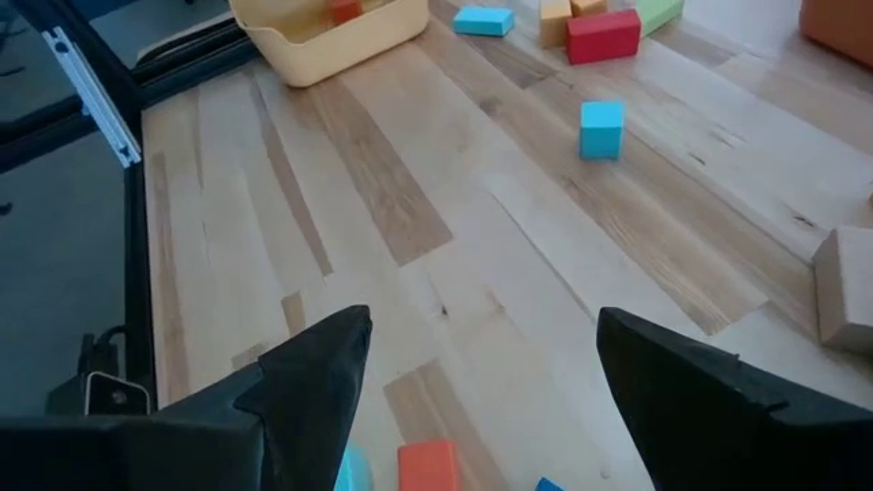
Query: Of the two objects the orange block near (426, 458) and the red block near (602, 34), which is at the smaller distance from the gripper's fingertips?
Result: The orange block
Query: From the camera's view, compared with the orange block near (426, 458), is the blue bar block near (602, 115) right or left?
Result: Right
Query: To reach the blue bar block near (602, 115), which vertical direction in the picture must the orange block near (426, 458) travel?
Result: Up
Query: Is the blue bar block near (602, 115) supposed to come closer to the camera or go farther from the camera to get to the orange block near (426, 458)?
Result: Closer
